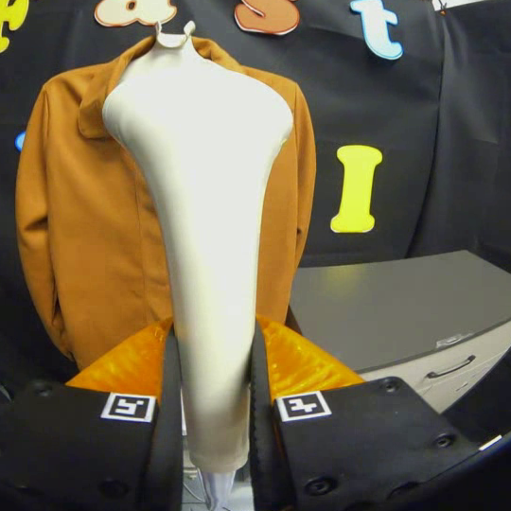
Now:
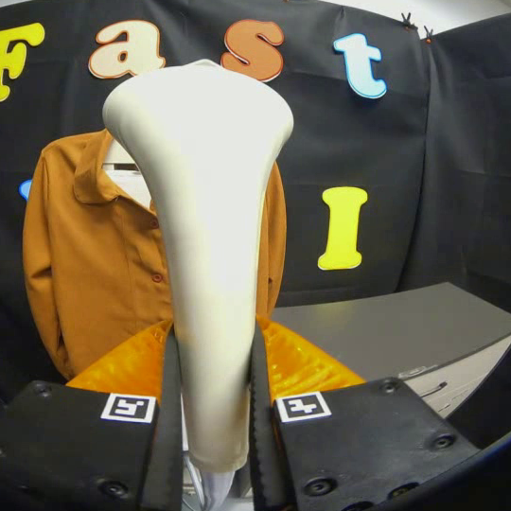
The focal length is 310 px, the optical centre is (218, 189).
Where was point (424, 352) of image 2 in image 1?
[453, 323]
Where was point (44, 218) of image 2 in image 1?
[42, 160]
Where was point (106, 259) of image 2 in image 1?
[112, 205]
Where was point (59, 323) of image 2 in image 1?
[55, 285]
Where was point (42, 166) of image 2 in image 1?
[42, 101]
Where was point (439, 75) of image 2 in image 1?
[453, 45]
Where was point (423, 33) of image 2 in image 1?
[437, 5]
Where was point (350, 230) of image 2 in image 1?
[364, 191]
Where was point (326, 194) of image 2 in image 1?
[342, 152]
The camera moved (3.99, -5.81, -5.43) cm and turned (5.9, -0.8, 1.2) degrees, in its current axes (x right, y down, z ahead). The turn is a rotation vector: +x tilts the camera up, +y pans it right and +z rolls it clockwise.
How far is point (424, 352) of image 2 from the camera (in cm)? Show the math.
In image 1: (453, 323)
Lens distortion: too large to triangulate
Depth ≈ 35.7 cm
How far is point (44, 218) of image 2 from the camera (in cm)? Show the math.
In image 1: (42, 160)
Lens distortion: too large to triangulate
Depth ≈ 44.9 cm
